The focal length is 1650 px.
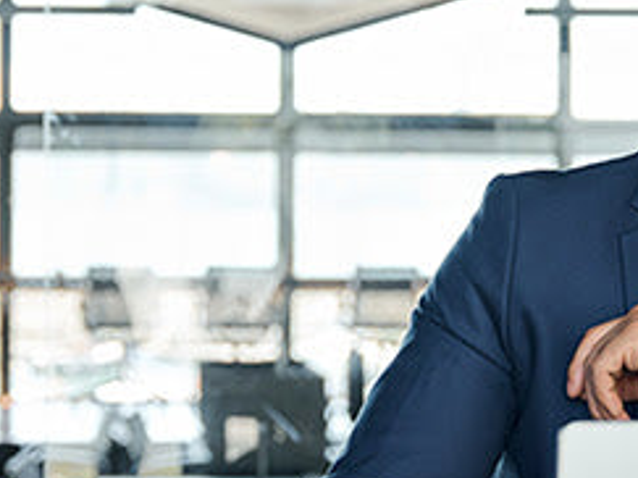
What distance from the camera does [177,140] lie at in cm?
436

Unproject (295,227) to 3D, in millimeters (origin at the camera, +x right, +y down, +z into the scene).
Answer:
(-63, -31, 4494)

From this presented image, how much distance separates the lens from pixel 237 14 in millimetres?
4414

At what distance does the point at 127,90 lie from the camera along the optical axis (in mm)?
4346

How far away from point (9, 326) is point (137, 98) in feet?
23.2

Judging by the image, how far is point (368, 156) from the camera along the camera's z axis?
4.45m

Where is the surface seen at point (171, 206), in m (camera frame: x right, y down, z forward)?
(-0.38, -0.08, 4.38)

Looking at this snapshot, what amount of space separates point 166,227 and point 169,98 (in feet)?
1.10

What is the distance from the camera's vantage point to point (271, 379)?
4579 millimetres

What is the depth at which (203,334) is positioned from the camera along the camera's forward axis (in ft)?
14.8

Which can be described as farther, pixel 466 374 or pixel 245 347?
pixel 245 347

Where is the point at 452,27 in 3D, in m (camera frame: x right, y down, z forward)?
(0.36, -0.56, 4.40)

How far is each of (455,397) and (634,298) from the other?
24cm

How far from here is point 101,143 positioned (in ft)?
14.2

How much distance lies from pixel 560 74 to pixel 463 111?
0.28 m

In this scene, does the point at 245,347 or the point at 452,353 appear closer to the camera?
the point at 452,353

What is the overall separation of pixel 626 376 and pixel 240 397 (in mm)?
2890

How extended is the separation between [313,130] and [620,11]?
87 cm

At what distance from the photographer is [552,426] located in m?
1.86

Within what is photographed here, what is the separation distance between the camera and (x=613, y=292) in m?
1.88

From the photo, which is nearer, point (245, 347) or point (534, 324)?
point (534, 324)
